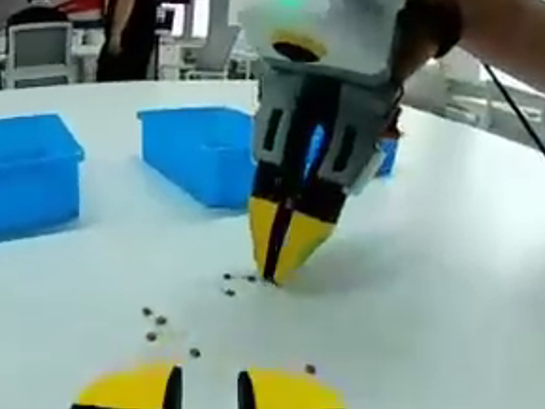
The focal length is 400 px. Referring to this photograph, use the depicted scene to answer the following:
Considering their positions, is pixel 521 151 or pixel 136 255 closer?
pixel 136 255

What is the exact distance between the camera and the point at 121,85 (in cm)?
97.8

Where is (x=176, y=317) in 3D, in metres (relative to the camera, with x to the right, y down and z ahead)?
(-0.050, 0.061, 0.203)

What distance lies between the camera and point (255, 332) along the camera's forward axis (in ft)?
0.664

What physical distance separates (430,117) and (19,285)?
109.4 centimetres

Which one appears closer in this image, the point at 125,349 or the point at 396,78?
the point at 125,349

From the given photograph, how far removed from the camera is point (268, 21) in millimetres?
171

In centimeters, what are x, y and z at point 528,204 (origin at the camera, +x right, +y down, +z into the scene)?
(35.6, 0.4, 46.4)

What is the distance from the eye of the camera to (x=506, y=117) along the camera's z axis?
6.415 feet

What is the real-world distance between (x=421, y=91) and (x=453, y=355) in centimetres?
232.0

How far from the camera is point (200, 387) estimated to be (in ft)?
0.531

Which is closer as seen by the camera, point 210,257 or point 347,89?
point 347,89

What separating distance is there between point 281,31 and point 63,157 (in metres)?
0.183

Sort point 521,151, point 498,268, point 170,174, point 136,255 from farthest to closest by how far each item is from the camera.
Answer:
point 521,151
point 170,174
point 498,268
point 136,255

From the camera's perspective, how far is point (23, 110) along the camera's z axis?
24.51 inches

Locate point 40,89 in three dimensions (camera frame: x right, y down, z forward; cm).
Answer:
(-58.3, -29.6, 85.6)

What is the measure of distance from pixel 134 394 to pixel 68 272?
0.535 feet

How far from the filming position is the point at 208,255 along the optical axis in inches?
10.51

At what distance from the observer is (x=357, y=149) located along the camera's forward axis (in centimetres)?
21.6

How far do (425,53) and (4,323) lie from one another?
285 mm

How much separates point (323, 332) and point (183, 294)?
82mm

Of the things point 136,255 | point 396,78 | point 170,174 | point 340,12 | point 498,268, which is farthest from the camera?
point 170,174

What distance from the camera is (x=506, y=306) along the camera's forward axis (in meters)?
0.247
